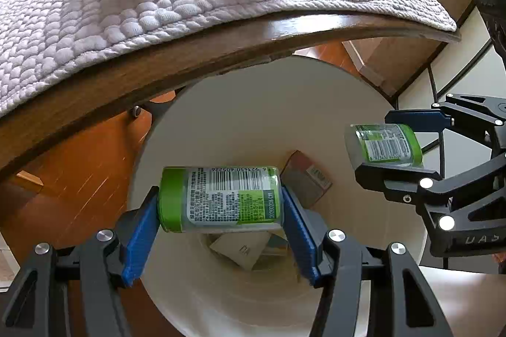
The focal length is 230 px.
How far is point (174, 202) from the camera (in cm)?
9.6
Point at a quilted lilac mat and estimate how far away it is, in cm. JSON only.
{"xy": [73, 19], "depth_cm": 9.6}
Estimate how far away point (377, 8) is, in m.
0.112
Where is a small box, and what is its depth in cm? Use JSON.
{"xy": [305, 176], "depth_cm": 28.3}
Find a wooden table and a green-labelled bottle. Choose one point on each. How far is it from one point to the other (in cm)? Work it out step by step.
Wooden table: at (184, 59), depth ≈ 9.0 cm
Green-labelled bottle: at (221, 199), depth ≈ 9.7 cm
Difference in the image plane ≈ 6.1 cm
Depth difference = 9.7 - 9.0 = 0.7 cm
Total distance = √(difference in the image plane² + depth difference²) = √(6.1² + 0.7²) = 6.1 cm
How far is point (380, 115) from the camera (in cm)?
18.5
